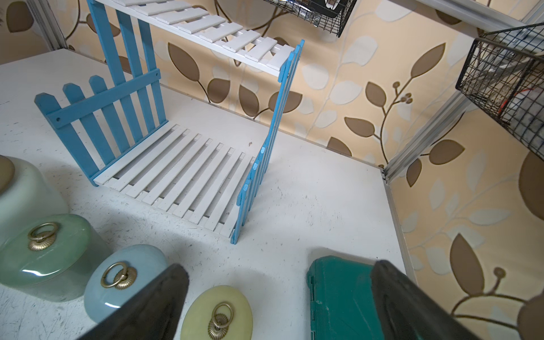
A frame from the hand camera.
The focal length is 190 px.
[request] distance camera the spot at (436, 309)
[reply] Roughly 6.4 centimetres.
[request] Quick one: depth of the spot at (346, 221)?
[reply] Its depth is about 47.8 centimetres.
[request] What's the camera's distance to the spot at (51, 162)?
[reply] 37.6 centimetres, roughly.
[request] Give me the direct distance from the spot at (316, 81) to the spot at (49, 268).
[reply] Approximately 59.9 centimetres.
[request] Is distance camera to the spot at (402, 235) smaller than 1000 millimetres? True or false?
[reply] True.
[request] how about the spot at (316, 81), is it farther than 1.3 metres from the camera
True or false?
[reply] False.
